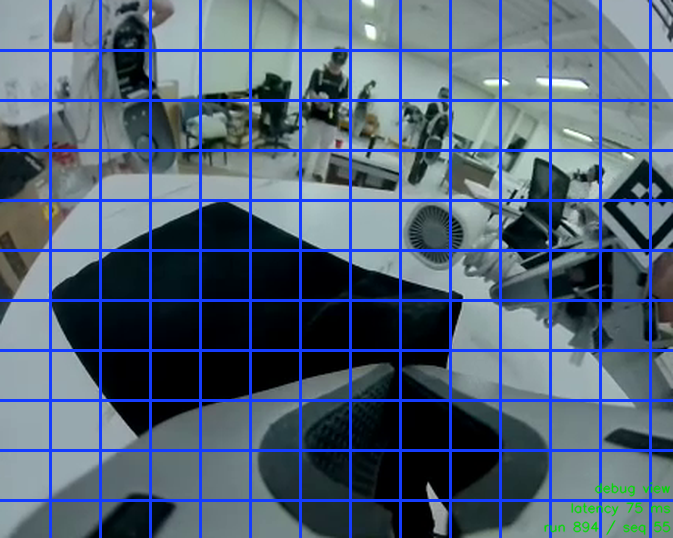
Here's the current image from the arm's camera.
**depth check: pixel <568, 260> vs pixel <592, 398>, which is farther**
Pixel <592, 398>

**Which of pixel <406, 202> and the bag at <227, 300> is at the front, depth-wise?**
The bag at <227, 300>

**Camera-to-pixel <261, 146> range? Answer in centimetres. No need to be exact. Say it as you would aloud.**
Three hundred forty-seven centimetres

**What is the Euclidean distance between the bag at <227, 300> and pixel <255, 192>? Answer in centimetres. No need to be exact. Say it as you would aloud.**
Twenty-five centimetres

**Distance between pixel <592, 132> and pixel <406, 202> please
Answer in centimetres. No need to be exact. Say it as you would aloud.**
Six hundred seventy-eight centimetres

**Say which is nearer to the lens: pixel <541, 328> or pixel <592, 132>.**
Pixel <541, 328>

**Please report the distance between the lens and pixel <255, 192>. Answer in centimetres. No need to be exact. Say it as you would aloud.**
Thirty-eight centimetres

